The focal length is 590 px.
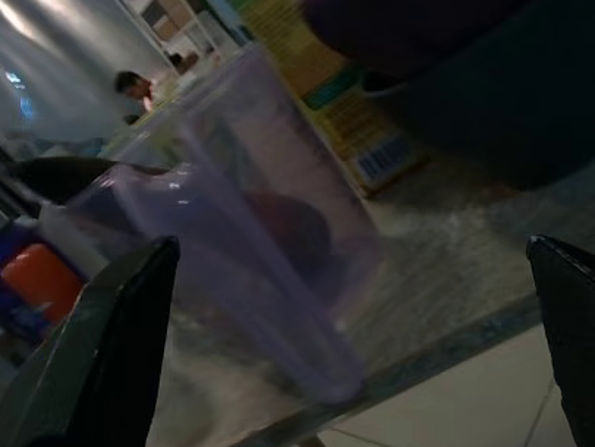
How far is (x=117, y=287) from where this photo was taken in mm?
86

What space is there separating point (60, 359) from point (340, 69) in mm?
263

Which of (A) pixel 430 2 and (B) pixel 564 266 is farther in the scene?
(A) pixel 430 2

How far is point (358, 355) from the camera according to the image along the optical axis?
223 millimetres

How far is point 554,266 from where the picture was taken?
97 mm

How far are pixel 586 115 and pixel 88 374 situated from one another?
204mm

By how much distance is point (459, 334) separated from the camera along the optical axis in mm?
199

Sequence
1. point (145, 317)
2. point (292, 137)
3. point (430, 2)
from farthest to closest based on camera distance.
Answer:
point (292, 137)
point (430, 2)
point (145, 317)

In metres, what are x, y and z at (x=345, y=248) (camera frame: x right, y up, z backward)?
(0.022, -0.011, -0.269)

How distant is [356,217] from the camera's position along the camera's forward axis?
0.916 feet

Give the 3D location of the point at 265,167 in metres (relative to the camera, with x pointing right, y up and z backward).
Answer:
(-0.012, 0.023, -0.240)

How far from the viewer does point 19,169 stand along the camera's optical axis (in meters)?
0.229

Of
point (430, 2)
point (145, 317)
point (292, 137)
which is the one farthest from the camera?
point (292, 137)

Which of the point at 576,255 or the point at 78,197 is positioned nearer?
the point at 576,255

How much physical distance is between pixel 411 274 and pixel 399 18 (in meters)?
0.106

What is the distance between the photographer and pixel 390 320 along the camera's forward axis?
229 millimetres

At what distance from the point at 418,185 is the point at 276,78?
0.104m

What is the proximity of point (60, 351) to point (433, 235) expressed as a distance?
20.7 centimetres

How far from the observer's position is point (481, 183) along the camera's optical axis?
0.874 feet

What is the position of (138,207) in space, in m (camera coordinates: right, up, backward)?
(-0.048, 0.005, -0.181)

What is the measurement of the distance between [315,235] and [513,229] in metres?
0.082

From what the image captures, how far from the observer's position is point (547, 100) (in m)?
0.209

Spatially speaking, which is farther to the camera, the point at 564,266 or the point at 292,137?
the point at 292,137
